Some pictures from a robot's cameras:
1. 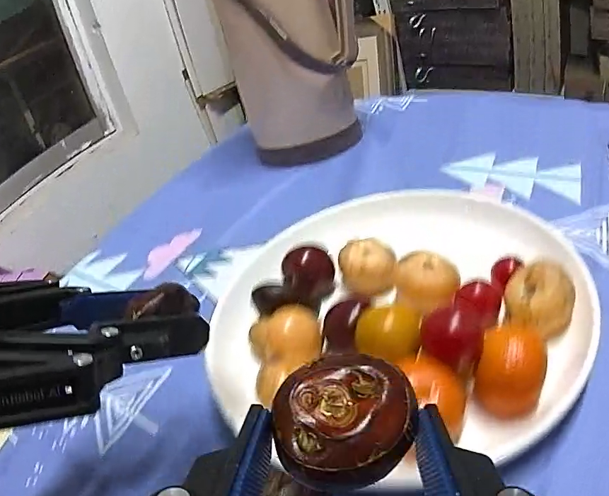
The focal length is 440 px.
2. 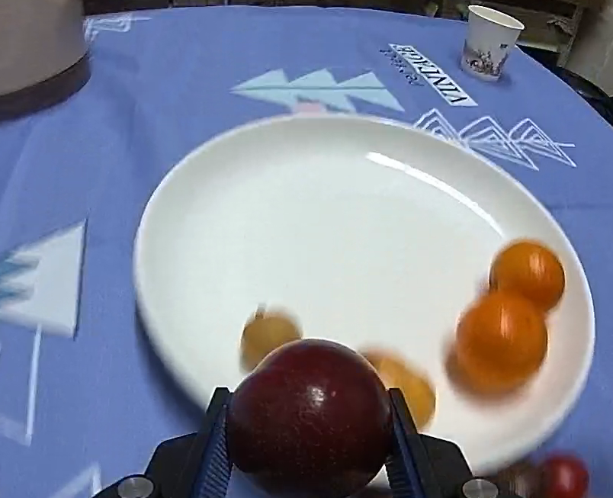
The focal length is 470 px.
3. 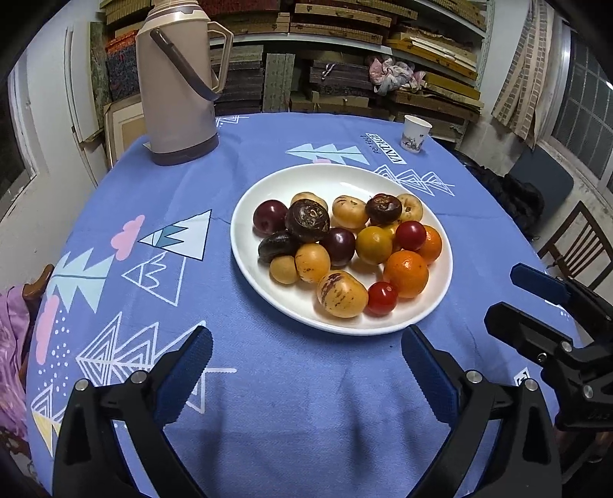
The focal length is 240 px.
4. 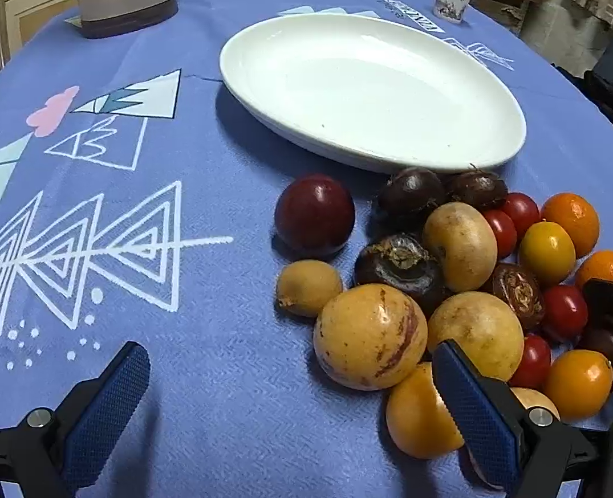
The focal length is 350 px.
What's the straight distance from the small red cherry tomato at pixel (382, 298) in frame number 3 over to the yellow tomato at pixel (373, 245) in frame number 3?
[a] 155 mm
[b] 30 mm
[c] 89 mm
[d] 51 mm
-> d
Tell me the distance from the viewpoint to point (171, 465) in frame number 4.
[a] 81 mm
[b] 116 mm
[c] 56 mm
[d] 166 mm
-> b
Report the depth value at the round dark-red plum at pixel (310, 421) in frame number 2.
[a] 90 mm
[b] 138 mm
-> a
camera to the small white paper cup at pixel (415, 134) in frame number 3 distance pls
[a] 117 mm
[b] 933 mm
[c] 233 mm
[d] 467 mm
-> d
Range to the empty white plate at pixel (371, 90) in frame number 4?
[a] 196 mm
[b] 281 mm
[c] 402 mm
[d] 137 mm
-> b
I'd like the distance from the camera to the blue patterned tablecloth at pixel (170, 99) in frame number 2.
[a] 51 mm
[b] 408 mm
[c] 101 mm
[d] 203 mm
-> b
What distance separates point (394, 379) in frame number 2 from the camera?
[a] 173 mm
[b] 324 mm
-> a
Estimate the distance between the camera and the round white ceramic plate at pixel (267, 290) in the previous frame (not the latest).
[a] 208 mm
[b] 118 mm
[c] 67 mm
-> a
